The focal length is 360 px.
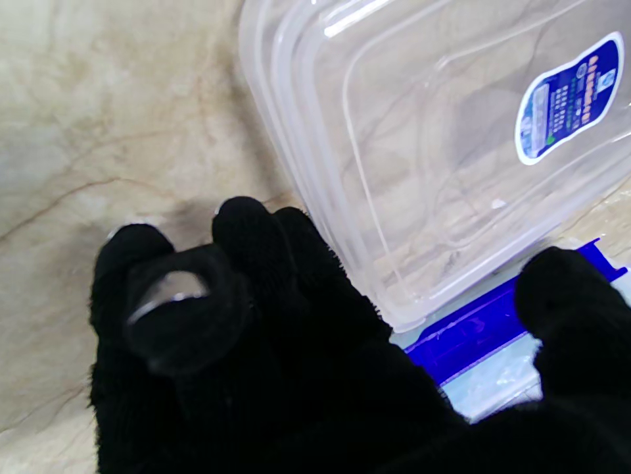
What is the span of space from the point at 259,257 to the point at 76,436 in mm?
151

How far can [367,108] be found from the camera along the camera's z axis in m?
0.127

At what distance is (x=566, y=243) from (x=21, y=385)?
0.337 meters

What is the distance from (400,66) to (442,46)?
0.057ft

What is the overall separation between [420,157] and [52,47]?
127mm

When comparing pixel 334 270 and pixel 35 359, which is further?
pixel 35 359

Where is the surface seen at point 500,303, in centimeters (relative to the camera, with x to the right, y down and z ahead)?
(11.3, 4.0, 21.7)

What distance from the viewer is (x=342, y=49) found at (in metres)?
0.111

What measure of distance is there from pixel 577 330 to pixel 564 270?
0.021 m

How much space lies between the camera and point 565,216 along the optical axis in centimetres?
24.3

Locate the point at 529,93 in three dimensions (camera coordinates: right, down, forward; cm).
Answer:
(9.4, -6.3, 15.5)

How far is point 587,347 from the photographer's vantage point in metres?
0.079

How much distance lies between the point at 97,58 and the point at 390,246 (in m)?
0.139

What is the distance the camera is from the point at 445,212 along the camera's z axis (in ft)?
0.600

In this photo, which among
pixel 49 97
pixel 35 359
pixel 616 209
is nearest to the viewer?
pixel 49 97

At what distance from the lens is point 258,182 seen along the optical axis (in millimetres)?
127

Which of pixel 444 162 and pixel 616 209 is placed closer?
pixel 444 162

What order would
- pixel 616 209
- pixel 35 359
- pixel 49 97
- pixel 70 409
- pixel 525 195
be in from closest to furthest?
pixel 49 97 → pixel 35 359 → pixel 70 409 → pixel 525 195 → pixel 616 209

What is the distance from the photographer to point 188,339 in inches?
2.89

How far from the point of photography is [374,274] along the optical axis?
19.0 centimetres

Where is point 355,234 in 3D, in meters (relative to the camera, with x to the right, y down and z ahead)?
(0.018, -0.001, 0.164)

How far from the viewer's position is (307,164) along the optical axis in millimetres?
131

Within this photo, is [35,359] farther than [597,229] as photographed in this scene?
No
